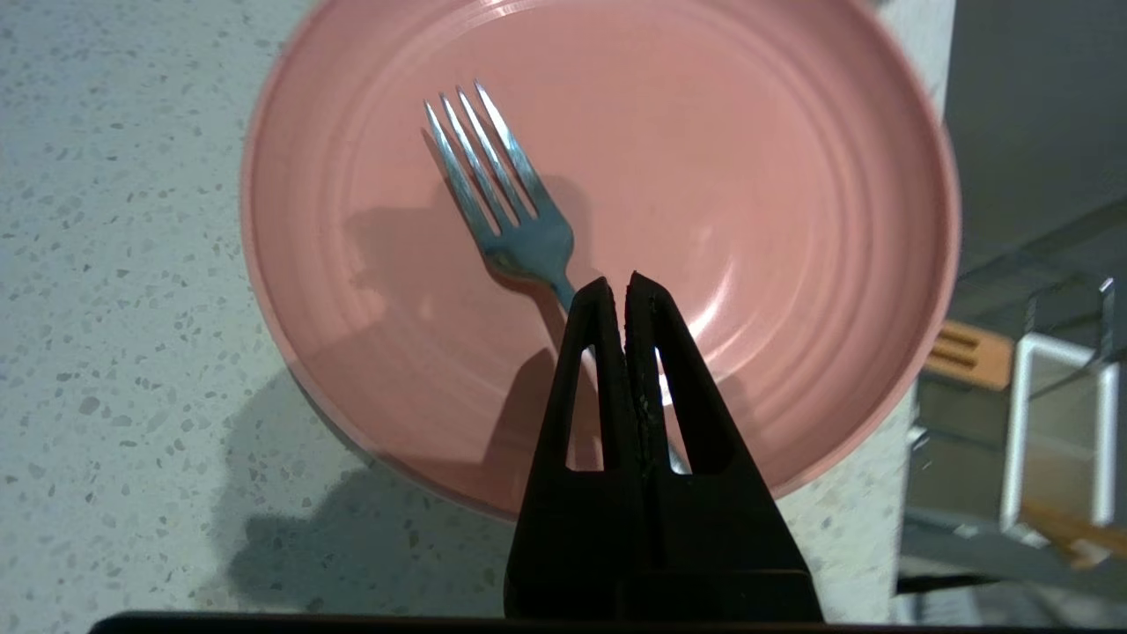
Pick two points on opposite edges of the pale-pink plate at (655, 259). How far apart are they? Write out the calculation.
Real size: about 19.2 cm
Edges: (246, 259), (955, 259)
Size in pixels = 955 - 246 = 709 px
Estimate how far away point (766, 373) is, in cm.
16.7
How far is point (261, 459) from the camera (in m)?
0.164
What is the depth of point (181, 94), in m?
0.195
